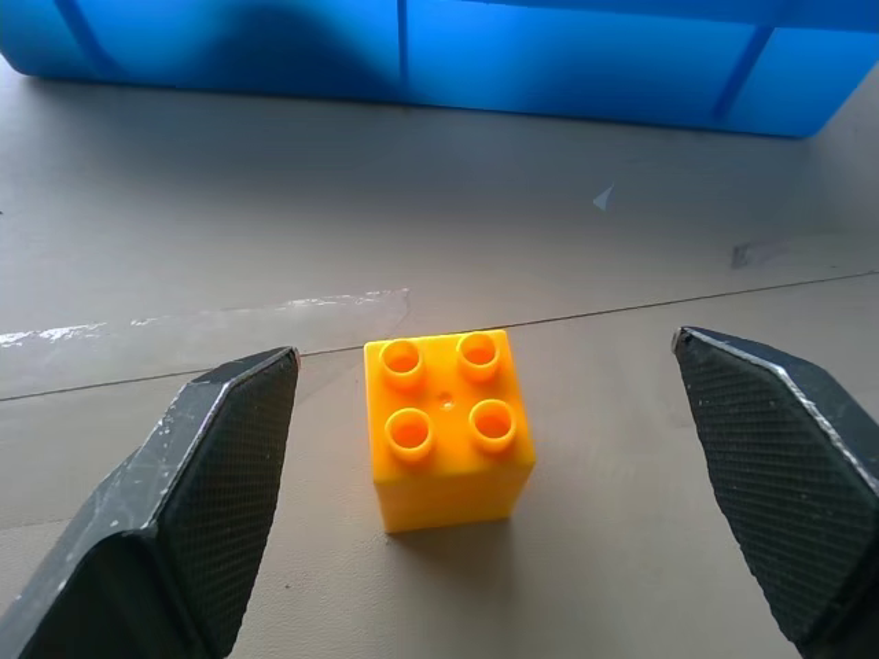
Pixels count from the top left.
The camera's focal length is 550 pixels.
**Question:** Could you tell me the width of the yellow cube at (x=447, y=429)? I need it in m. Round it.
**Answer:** 0.03

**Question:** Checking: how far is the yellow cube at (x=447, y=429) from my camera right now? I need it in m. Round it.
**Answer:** 0.10

